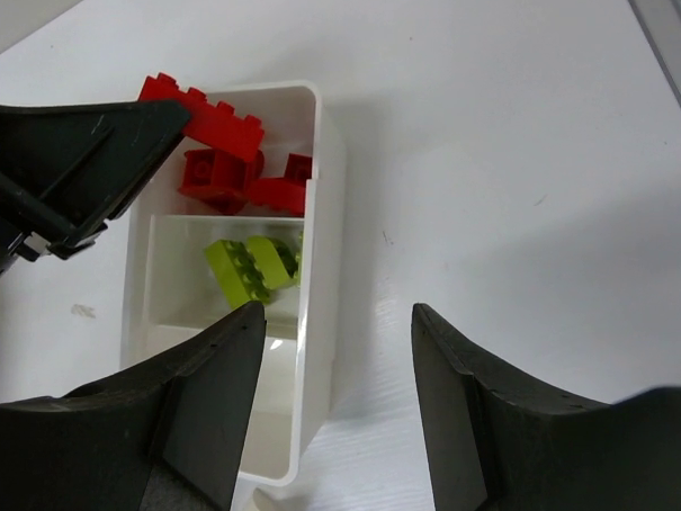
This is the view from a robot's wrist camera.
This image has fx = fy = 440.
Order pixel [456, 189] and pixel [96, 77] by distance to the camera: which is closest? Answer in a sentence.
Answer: For pixel [456, 189] versus pixel [96, 77], closer to the camera is pixel [456, 189].
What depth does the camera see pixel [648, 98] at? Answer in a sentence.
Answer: In camera coordinates, pixel [648, 98] has a depth of 314 mm.
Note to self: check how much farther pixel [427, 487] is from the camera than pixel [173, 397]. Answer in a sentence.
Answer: Depth-wise, pixel [427, 487] exceeds pixel [173, 397] by 267 mm.
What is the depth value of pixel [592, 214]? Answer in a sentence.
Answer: The distance from the camera to pixel [592, 214] comes out to 321 mm.
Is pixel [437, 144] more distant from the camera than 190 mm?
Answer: Yes
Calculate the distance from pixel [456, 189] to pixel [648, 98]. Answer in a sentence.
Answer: The distance separating pixel [456, 189] and pixel [648, 98] is roughly 152 mm.
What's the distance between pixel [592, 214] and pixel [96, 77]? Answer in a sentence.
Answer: Pixel [96, 77] lies at a distance from pixel [592, 214] of about 487 mm.
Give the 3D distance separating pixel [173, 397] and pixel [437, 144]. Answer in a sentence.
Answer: A string stretched from pixel [173, 397] to pixel [437, 144] would measure 319 mm.
